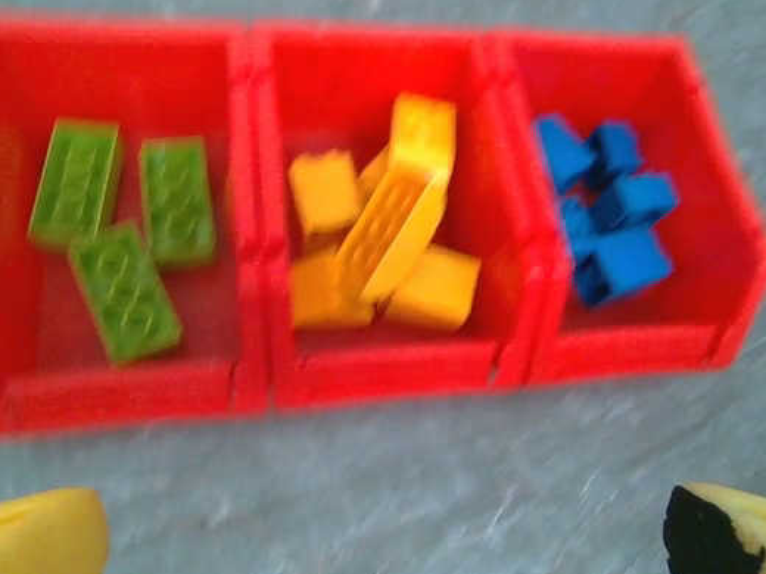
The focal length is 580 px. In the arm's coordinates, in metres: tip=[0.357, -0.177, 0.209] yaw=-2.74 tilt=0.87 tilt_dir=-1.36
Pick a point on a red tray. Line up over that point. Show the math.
Red tray: at (252, 376)
Going straight down, the gripper lands at: (293, 538)
Error right in the picture: about -0.023 m
Error up in the picture: about 0.064 m
Picture right, in the arm's axes = (cos(yaw), sin(yaw)) = (cos(-2.74), sin(-2.74)) = (-0.920, -0.391)
Picture up, in the arm's axes = (-sin(yaw), cos(yaw)) = (0.391, -0.920)
Move = error right * picture right + error up * picture up = -0.023 * (-0.920, -0.391) + 0.064 * (0.391, -0.920) = (0.046, -0.050) m
Target = tip + move = (0.357, -0.177) + (0.046, -0.050) = (0.403, -0.227) m
Distance to move = sqrt(0.046^2 + (-0.050)^2) = 0.068 m
Lined up already (within 0.02 m)? 0.068 >= 0.02, so no
